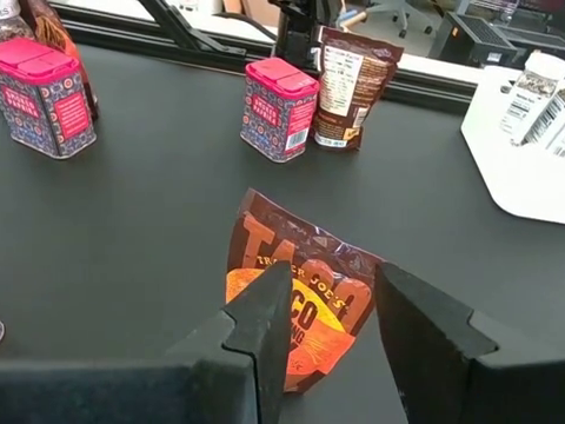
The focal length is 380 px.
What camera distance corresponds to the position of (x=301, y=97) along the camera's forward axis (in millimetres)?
351

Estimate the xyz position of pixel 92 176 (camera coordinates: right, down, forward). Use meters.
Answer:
(-0.170, -0.032, 0.346)

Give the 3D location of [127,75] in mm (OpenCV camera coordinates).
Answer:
(-190, -167, 474)

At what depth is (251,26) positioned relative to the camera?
0.62 m

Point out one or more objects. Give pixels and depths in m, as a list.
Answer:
- orange-brown sachet [301, 309]: 0.191 m

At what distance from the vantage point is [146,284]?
278mm

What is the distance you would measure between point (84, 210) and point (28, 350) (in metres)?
0.12

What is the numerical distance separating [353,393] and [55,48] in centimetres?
37.9

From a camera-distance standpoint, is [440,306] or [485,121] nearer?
[440,306]

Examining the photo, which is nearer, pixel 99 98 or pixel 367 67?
pixel 367 67

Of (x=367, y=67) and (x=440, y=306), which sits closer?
(x=440, y=306)

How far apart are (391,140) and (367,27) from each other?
322.4cm

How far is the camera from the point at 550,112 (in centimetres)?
44.1

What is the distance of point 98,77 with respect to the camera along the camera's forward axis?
0.46 metres

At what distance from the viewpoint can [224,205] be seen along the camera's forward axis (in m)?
0.34

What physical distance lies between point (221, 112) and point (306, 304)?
12.51 inches

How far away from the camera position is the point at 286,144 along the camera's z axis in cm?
38.0

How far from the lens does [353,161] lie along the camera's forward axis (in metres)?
0.42
